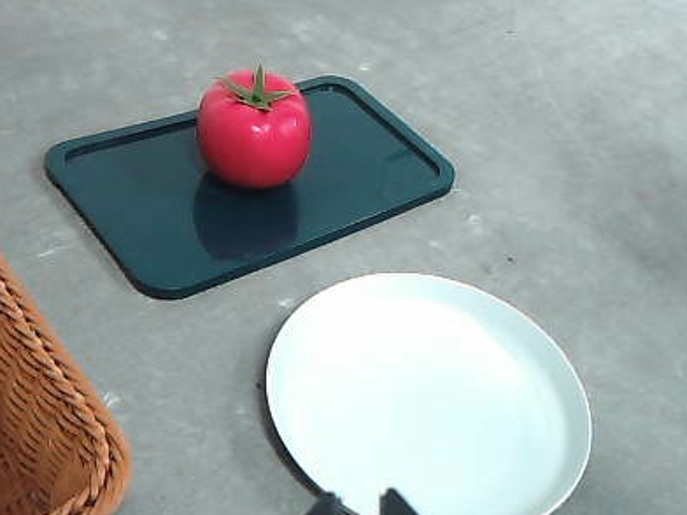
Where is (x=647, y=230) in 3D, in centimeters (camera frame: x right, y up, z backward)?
(23.7, 2.1, -62.1)

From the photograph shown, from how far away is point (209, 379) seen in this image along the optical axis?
450mm

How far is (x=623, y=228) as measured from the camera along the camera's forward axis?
61.8 centimetres

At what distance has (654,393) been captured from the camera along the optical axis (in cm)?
49.4

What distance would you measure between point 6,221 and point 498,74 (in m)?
0.46

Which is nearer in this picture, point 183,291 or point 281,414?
point 281,414

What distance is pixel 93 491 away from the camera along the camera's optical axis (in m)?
0.32

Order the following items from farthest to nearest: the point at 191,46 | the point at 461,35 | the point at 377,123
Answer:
the point at 461,35
the point at 191,46
the point at 377,123

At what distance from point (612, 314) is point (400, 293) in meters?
0.15

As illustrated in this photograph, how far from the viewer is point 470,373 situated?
0.48 metres

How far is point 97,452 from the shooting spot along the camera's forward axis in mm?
333

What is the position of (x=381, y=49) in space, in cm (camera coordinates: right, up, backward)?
(3.5, 19.3, -76.2)

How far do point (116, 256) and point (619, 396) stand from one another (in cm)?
32.5

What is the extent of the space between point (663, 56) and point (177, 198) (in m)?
0.56

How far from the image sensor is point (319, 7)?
804 millimetres

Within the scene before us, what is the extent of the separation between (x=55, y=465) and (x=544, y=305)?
328mm

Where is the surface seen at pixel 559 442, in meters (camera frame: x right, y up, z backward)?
(0.123, -0.105, -0.443)

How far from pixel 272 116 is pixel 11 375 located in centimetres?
24.4

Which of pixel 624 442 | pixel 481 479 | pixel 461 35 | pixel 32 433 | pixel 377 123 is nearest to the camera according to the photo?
pixel 32 433

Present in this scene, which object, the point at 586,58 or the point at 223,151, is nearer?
the point at 223,151

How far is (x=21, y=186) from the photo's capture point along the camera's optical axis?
544mm

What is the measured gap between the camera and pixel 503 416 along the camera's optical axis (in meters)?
0.46
